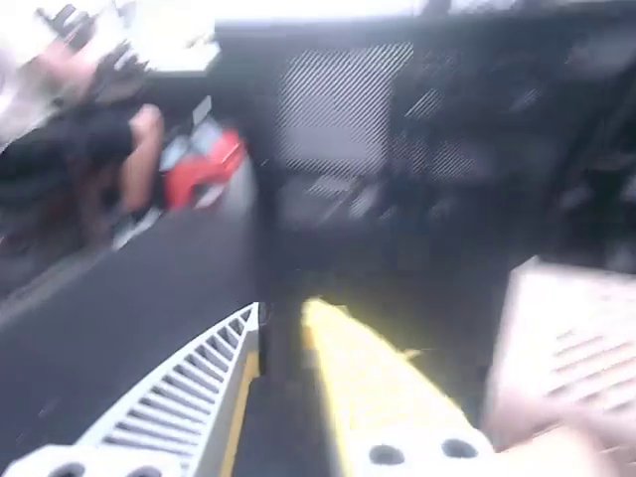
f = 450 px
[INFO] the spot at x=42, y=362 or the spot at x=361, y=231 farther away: The spot at x=361, y=231
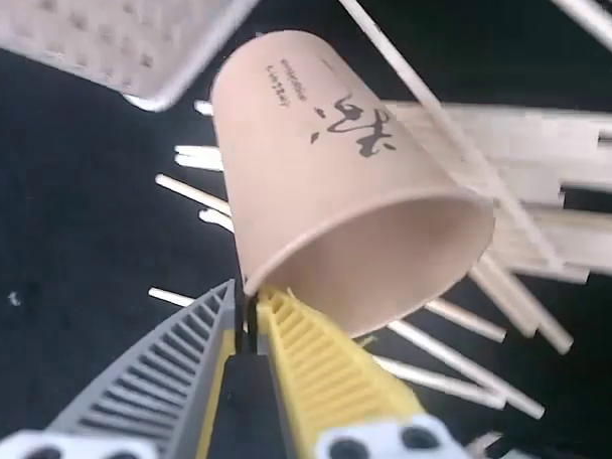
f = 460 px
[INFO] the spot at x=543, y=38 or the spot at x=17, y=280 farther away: The spot at x=17, y=280
